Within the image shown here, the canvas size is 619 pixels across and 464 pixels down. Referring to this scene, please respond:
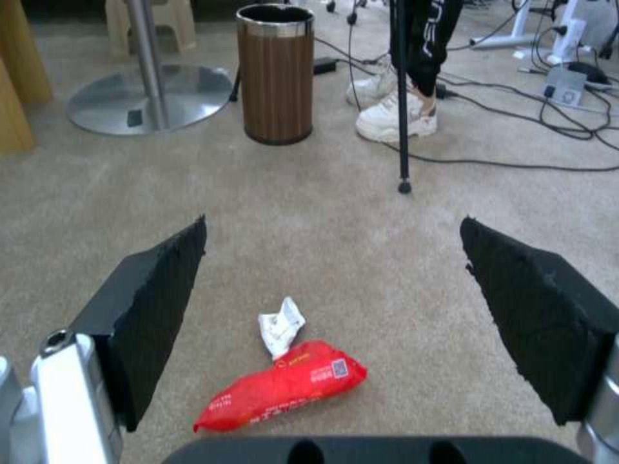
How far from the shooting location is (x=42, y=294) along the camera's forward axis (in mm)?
572

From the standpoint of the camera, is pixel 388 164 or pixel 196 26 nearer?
pixel 388 164

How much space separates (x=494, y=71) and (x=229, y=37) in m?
1.44

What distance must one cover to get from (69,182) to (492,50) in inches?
81.97

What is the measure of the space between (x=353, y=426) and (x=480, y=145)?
2.798ft

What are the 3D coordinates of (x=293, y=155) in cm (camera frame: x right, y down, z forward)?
(-4.4, -16.7, 92.6)

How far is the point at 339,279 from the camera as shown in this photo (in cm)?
61.9

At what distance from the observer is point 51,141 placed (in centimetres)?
93.9

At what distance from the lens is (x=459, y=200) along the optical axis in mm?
802

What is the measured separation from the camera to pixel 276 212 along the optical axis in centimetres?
74.9

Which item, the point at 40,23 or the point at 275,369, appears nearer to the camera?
the point at 275,369

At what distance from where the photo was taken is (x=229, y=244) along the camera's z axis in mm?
672

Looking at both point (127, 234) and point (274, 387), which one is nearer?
point (274, 387)

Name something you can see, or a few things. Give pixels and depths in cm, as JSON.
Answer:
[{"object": "bag", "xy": [284, 386], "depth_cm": 43.8}]

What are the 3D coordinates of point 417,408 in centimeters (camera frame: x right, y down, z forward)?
(16.2, 19.8, 46.2)

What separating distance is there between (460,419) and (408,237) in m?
0.32

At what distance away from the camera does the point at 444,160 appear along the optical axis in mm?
934

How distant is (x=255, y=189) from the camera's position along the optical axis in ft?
2.66
